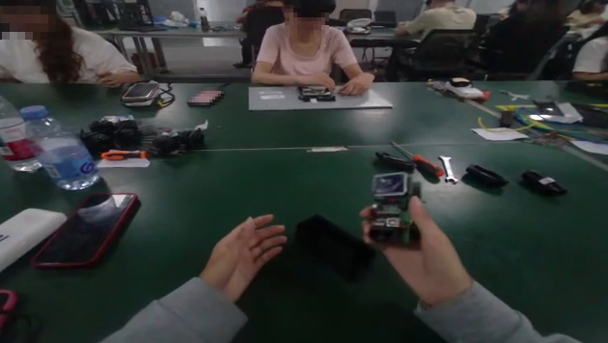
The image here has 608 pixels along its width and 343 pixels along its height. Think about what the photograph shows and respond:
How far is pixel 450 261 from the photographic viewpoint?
29.6 cm

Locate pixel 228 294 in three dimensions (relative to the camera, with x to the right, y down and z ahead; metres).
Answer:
(-0.081, 0.171, 0.332)

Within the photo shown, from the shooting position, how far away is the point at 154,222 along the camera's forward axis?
488mm

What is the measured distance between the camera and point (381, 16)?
4717 mm

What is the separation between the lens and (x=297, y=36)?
1186 millimetres

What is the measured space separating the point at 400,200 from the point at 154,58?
4932 millimetres

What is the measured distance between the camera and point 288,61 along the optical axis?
4.250 ft

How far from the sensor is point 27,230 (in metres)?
0.42

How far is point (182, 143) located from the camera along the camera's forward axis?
0.69 meters

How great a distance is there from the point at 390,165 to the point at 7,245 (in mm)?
649

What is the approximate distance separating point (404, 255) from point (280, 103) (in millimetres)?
777

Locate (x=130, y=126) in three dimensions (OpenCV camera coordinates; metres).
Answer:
(-0.445, -0.152, 0.724)

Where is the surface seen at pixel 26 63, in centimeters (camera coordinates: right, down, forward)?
(-126.2, -64.6, 121.3)

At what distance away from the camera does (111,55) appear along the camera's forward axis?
1.28m

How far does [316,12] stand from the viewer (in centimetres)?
102.1

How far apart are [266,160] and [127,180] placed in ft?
0.96
